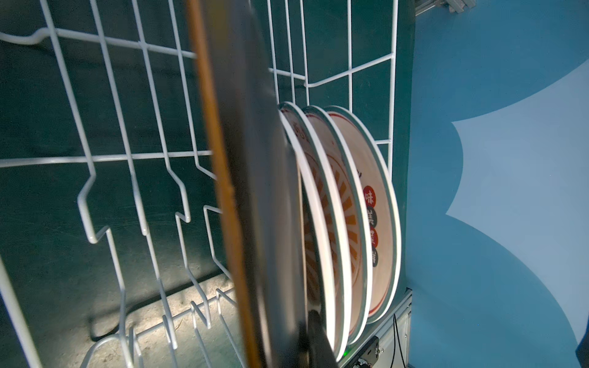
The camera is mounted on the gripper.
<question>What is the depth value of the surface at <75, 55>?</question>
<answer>14.7 centimeters</answer>
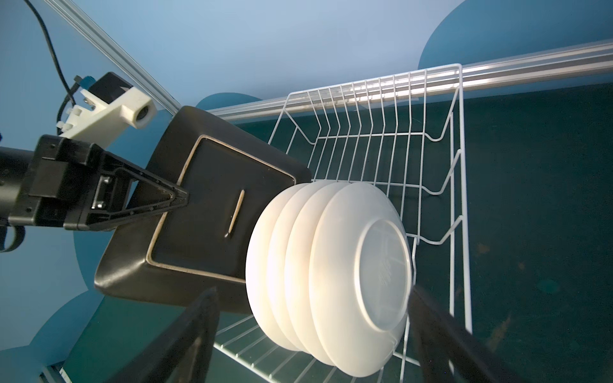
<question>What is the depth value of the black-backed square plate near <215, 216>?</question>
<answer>24.6 centimeters</answer>
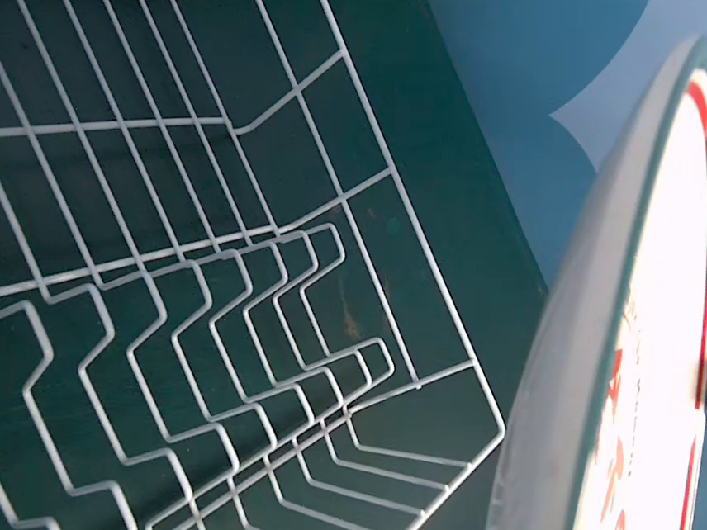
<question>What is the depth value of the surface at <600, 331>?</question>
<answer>6.3 centimeters</answer>
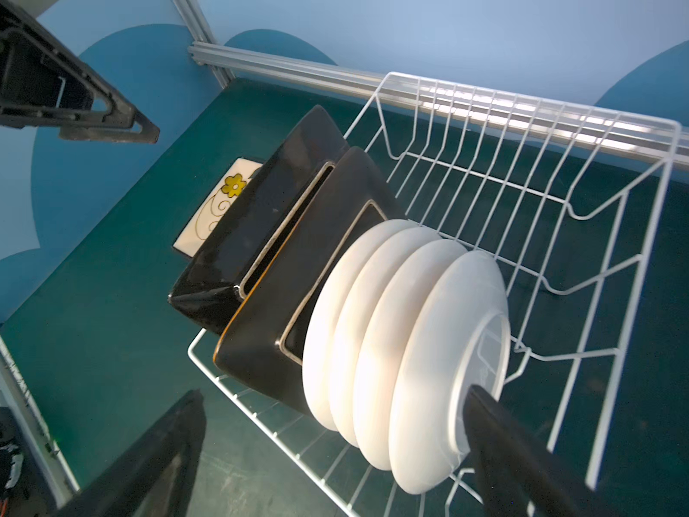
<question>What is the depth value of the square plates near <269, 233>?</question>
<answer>24.5 centimeters</answer>
